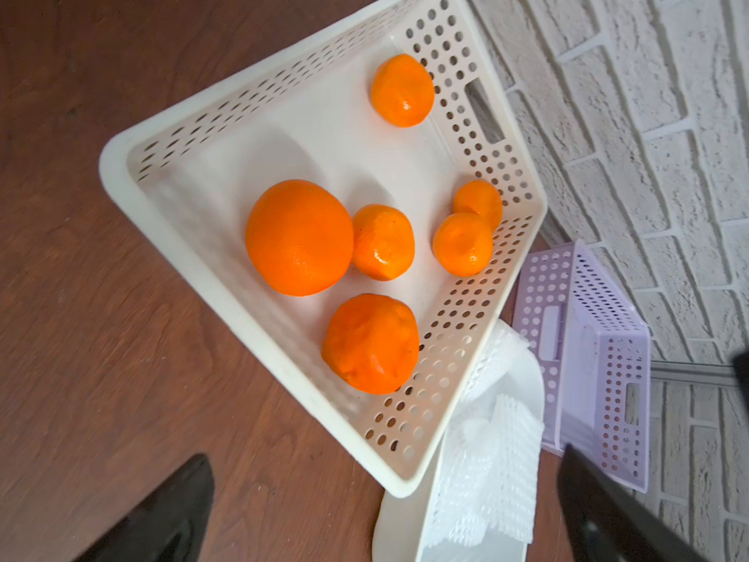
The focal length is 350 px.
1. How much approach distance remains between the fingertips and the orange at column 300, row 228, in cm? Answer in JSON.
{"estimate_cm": 15.2}
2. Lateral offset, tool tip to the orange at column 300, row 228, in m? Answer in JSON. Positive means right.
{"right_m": -0.057}
